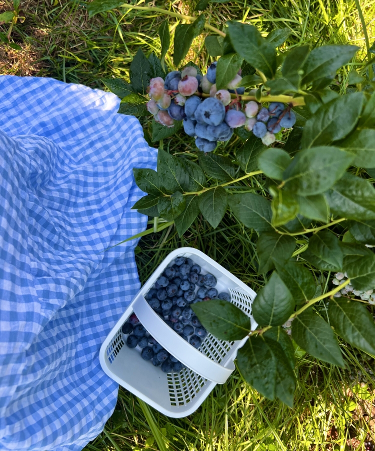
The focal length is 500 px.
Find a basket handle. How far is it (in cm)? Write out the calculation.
Position in the image: (179, 344)
Opposite edges: (132, 305), (225, 381)
Span in the image = sqrt((225 - 132)**2 + (381 - 305)**2) = 120 px
Actual span ~ 14.2 cm
Distance from the camera = focal length * actual span / span in the image = 500 * 14.2 / 120 = 59.2 cm
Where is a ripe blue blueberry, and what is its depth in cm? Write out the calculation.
Position in the image: (211, 111)
Opposite edges: (198, 106), (224, 116)
Span in the image = sqrt((224 - 198)**2 + (116 - 106)**2) = 28 px
Actual span ~ 1.9 cm
Distance from the camera = focal length * actual span / span in the image = 500 * 1.9 / 28 = 33.9 cm
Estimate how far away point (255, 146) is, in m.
0.46
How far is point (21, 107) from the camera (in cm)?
79.1
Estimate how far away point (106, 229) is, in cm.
73.8
